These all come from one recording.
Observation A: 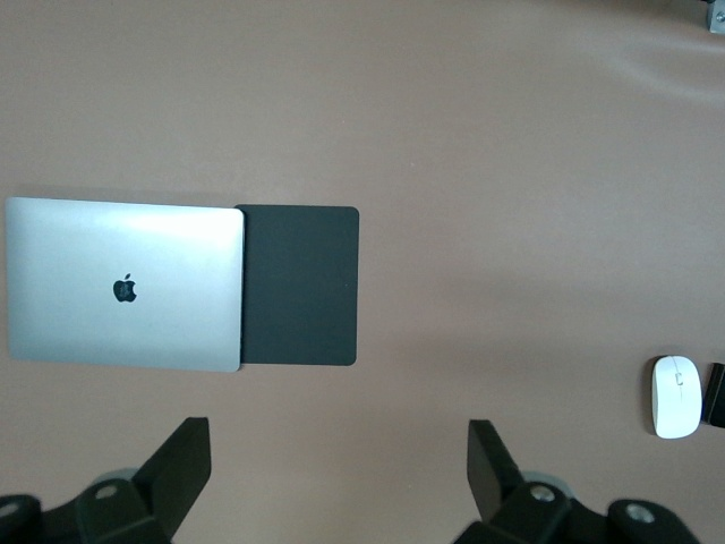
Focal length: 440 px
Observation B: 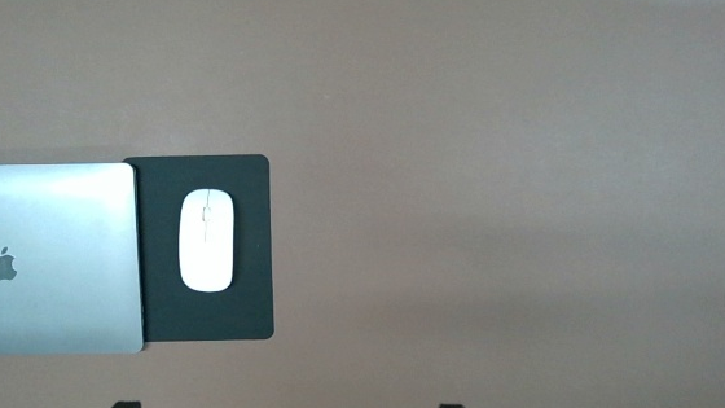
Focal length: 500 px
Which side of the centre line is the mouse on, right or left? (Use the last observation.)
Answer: left
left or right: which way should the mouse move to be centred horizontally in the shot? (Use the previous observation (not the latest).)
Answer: left
